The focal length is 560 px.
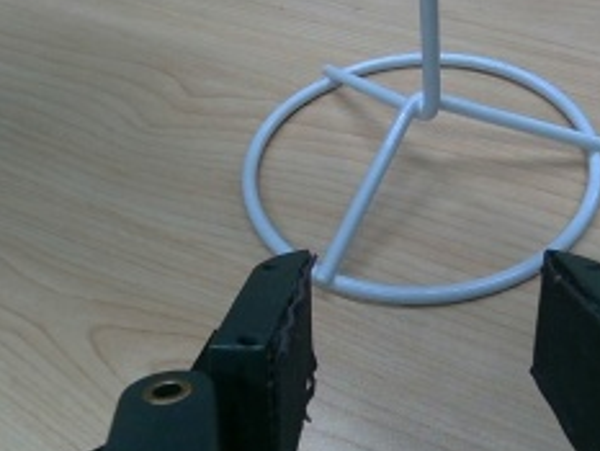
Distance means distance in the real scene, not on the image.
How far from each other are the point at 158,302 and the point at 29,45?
21.6cm

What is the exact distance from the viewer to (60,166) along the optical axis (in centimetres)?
25.6

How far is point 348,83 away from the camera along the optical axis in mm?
248

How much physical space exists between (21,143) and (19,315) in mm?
102

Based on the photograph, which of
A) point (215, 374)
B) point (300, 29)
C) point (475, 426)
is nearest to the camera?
point (215, 374)

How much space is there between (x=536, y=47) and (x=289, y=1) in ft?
0.460

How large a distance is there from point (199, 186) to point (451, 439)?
0.138 meters

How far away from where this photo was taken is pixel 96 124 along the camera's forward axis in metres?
0.272

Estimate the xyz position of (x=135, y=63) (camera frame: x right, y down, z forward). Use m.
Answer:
(-0.082, -0.082, 0.305)

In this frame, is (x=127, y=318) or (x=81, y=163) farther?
(x=81, y=163)

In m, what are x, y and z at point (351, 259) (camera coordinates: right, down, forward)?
(0.018, 0.012, 0.190)

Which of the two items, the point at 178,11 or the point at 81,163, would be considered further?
the point at 178,11

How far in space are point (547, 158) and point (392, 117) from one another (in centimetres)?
6.7

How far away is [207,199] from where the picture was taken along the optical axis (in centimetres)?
22.4

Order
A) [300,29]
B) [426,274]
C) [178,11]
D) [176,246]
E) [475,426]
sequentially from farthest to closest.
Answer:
1. [178,11]
2. [300,29]
3. [176,246]
4. [426,274]
5. [475,426]

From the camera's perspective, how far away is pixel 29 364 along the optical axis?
0.616 ft

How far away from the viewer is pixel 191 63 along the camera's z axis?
29.5 centimetres

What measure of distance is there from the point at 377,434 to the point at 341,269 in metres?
0.058

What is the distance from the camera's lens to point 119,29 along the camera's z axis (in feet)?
1.090

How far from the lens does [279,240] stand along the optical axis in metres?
0.198

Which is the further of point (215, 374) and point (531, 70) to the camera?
point (531, 70)

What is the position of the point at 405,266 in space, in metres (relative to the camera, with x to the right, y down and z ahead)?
(0.035, 0.014, 0.183)

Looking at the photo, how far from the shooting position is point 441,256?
183mm
